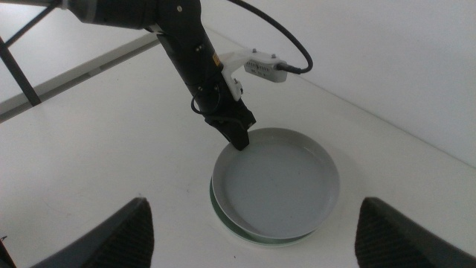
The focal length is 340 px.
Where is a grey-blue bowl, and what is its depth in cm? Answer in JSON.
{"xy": [279, 182], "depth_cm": 54.2}
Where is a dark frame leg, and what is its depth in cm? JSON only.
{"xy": [18, 71], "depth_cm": 63.1}
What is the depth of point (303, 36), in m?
0.673
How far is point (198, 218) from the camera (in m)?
0.507
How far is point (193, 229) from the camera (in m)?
0.495
